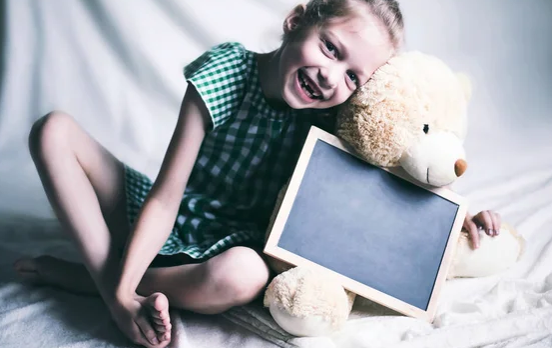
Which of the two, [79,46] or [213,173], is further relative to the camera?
[79,46]

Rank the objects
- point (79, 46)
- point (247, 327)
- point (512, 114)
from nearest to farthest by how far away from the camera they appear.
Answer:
point (247, 327) < point (79, 46) < point (512, 114)

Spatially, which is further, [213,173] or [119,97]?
[119,97]

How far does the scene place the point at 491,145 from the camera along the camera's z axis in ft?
5.96

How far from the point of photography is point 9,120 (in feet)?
5.07

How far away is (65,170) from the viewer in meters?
1.01

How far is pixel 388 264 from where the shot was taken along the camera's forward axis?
3.36ft

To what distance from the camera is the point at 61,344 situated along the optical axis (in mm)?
933

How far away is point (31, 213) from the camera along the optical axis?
134 cm

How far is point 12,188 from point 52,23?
1.42ft

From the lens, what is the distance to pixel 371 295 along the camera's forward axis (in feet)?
3.29

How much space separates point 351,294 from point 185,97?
1.38ft

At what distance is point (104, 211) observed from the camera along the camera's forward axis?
3.67ft

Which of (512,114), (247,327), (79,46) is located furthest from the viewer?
(512,114)

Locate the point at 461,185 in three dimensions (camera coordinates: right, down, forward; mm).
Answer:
(469, 29, 1575)

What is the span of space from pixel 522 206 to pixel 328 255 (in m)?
0.67

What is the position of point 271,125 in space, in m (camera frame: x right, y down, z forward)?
(-0.01, -0.08, 1.09)

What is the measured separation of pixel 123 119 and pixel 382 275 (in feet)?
2.93

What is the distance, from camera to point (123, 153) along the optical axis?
61.5 inches

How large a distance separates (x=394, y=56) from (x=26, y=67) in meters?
0.98

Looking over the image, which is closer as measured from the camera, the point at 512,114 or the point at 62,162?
the point at 62,162

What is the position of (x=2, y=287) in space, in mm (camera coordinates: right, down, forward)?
(-462, 191, 1065)

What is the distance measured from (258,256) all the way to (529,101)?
1310 mm
